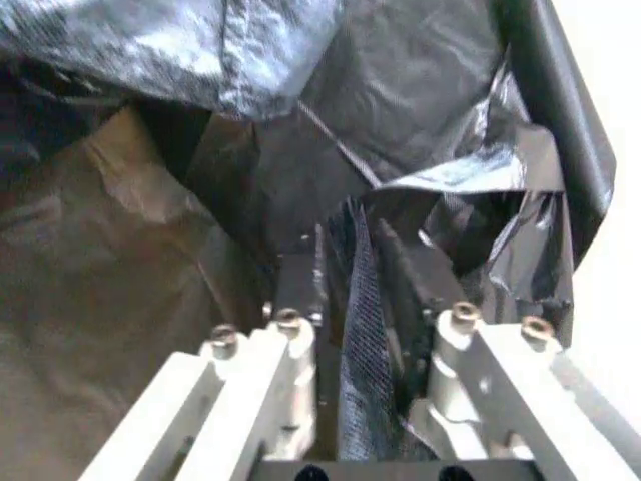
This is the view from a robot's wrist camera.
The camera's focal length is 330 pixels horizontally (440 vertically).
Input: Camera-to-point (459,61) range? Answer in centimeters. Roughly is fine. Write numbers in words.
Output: twenty centimetres
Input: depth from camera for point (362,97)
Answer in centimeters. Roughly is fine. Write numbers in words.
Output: twenty-one centimetres
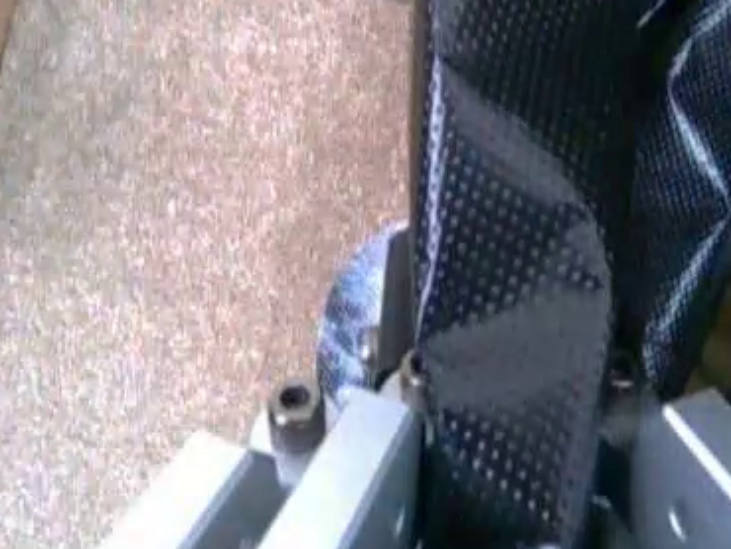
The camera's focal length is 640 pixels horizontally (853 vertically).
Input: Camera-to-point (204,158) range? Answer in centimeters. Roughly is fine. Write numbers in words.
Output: thirty-three centimetres
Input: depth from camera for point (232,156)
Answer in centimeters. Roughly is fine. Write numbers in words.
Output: thirty-three centimetres
